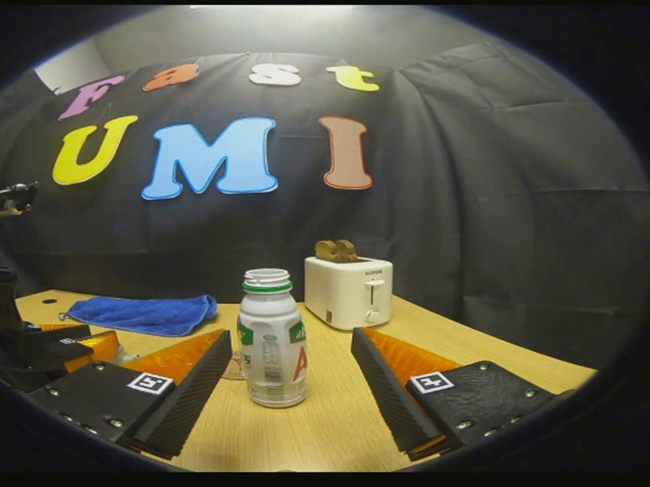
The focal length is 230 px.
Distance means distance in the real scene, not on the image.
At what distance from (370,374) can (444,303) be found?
0.727m

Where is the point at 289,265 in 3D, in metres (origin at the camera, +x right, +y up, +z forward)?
(-0.092, -0.065, 0.605)

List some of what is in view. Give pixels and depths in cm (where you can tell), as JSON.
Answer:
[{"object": "counter", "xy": [321, 420], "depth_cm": 17.7}, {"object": "coaster", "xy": [235, 366]}, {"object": "water bottle", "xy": [271, 340]}, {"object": "toaster", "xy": [348, 291], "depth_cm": 43.1}, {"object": "towel", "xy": [141, 313], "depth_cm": 35.9}]

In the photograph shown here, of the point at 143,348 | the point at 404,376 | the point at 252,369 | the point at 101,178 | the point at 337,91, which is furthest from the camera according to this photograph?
the point at 337,91

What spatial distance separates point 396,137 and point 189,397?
0.852 metres

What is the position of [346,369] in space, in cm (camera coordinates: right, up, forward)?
(4.2, -20.9, 29.4)

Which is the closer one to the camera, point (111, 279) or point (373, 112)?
point (111, 279)

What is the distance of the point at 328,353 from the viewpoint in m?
0.345

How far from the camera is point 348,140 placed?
0.632m

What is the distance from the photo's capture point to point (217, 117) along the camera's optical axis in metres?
0.513

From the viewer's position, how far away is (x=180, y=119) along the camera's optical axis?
47.8 centimetres

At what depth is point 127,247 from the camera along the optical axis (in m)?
0.454

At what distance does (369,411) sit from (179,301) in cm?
51.2

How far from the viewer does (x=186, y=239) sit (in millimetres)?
513

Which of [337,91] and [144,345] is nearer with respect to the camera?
[144,345]

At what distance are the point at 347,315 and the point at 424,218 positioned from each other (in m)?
0.453

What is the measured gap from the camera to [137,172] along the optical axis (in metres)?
0.447

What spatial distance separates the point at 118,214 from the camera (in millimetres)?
436
